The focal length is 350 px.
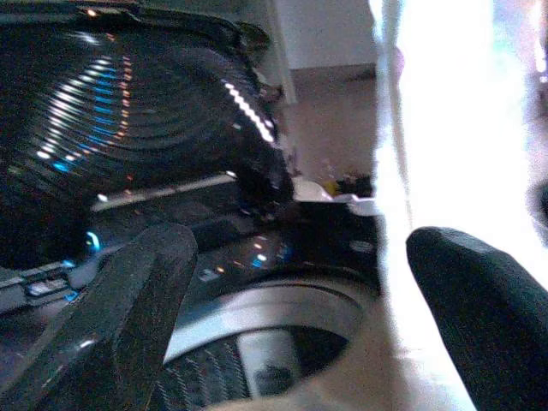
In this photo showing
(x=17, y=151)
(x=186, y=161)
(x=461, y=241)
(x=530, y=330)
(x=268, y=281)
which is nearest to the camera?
(x=530, y=330)

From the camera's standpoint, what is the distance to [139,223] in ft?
1.668

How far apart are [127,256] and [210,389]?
2.182 ft

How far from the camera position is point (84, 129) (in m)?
0.436

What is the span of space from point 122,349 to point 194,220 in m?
0.501

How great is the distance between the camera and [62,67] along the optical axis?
0.433 meters

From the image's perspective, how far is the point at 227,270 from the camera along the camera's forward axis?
575mm

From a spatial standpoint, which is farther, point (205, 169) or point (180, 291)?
point (205, 169)

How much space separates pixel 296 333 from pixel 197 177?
0.343 metres

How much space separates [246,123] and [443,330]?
51.1cm

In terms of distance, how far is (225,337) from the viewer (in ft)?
2.137

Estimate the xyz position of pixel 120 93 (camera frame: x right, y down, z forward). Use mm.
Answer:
(-208, -151, 460)

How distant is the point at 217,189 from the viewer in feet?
1.862

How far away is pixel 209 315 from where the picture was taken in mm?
613

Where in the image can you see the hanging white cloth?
(446, 145)

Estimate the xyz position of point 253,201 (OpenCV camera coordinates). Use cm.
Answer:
(-4.1, -1.0, 59.6)

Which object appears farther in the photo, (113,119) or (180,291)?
(113,119)

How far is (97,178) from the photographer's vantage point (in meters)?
0.444
